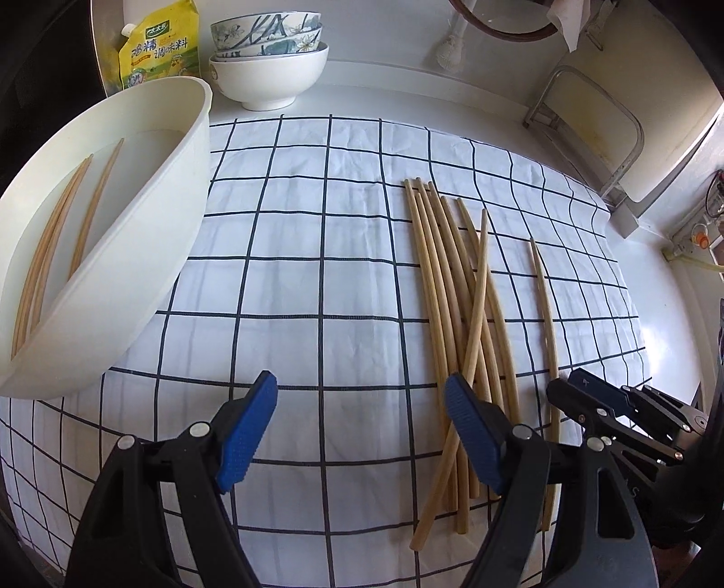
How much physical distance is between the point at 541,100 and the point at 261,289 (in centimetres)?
54.2

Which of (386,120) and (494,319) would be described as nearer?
(494,319)

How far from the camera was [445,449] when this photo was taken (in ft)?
0.422

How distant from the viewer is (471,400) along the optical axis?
0.304 feet

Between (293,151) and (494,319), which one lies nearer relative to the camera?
(494,319)

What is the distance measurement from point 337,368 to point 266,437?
0.052 metres

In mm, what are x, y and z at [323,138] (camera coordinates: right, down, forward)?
(-34, -148, 215)

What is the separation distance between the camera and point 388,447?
0.422ft

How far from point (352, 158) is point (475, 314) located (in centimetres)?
16.3

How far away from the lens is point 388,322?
0.519ft

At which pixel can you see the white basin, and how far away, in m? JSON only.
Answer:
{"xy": [150, 235], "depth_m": 0.092}

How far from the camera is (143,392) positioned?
116 millimetres

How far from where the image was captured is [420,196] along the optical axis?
8.10 inches

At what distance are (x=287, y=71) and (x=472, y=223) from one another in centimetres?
23.0

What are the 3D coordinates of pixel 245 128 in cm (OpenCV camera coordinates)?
(-11.0, -16.7, 20.9)

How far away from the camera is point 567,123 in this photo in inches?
11.30

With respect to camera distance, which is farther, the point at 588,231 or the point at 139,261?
the point at 588,231

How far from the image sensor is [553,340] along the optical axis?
17.0 centimetres
